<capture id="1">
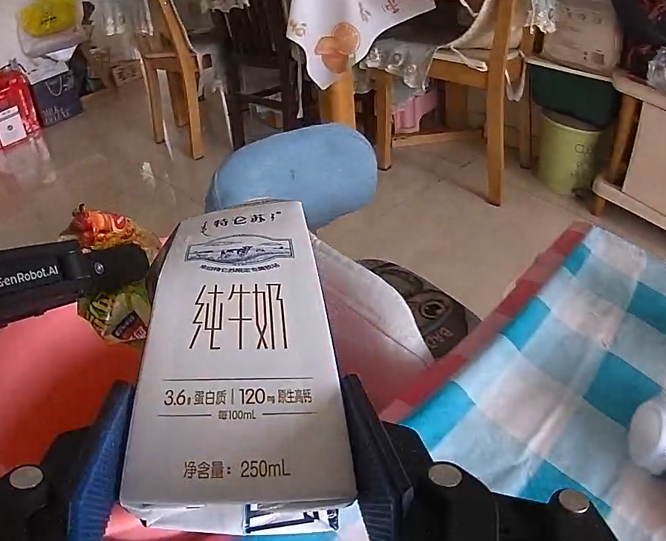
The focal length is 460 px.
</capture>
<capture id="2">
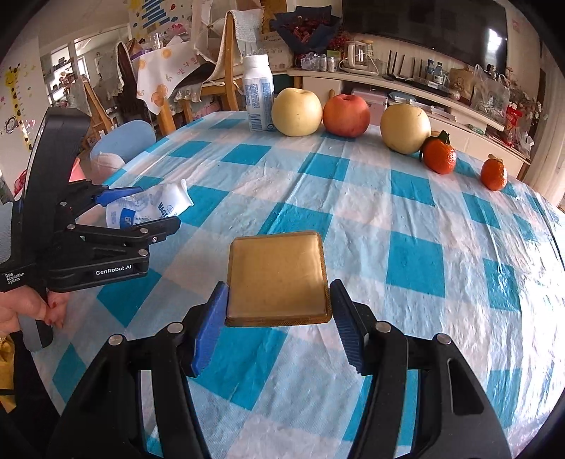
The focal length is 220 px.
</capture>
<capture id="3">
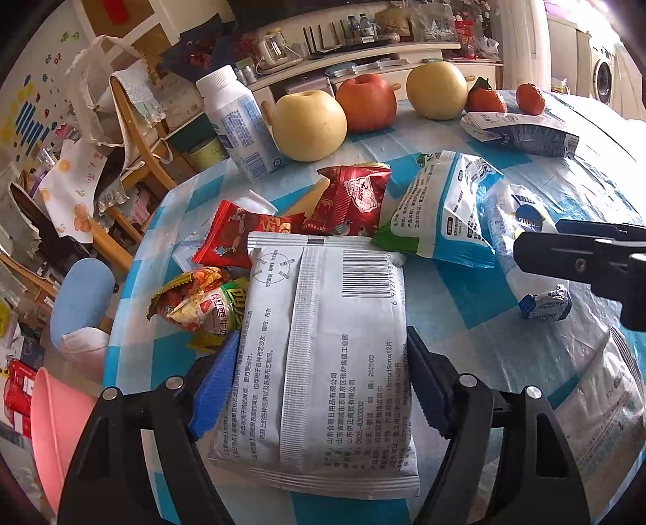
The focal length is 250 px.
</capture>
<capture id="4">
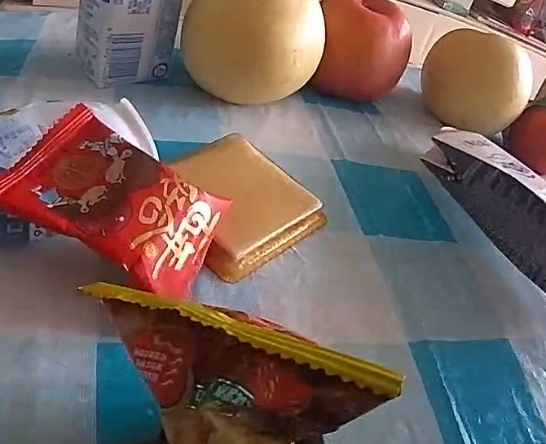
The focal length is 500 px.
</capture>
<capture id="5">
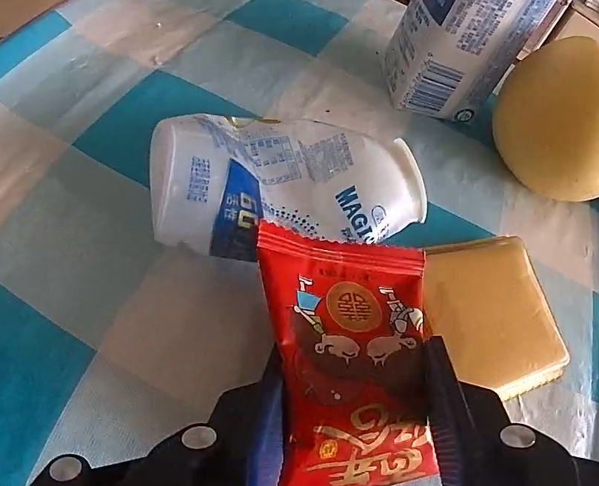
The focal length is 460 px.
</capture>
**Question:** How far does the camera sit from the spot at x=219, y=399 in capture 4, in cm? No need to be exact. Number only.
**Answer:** 9

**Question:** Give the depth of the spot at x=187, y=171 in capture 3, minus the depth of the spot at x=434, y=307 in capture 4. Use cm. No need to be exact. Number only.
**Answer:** 110

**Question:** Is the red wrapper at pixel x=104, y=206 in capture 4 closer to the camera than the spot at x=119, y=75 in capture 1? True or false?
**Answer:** True.

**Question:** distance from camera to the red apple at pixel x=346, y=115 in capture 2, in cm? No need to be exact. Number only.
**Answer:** 27

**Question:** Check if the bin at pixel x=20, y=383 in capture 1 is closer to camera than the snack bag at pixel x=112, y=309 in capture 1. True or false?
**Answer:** False.

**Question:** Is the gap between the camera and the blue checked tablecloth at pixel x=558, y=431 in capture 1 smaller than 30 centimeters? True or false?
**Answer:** True.

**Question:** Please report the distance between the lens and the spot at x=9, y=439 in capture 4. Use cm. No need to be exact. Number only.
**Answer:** 11

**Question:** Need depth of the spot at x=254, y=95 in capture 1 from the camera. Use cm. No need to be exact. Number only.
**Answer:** 155

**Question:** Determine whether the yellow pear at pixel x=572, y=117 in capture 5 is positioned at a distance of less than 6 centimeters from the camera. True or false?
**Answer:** False.

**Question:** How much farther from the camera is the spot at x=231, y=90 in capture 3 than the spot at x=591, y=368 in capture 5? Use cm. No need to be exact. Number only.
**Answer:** 3

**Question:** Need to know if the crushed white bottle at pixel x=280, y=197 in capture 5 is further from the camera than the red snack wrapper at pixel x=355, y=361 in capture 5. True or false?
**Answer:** True.

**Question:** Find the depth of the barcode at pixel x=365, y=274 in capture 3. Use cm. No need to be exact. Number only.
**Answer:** 12

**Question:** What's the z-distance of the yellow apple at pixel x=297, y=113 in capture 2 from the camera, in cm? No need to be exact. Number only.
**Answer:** 27

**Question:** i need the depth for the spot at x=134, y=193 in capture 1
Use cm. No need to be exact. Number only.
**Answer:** 152

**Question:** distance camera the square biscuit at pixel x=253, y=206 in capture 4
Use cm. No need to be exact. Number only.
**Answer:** 20

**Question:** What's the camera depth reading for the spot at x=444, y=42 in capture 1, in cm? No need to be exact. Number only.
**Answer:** 118

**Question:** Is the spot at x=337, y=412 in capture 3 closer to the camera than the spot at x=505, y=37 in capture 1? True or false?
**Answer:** True.

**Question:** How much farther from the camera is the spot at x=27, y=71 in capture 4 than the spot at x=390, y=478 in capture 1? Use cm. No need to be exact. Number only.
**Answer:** 17

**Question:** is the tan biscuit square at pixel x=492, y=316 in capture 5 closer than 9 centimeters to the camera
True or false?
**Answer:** False.

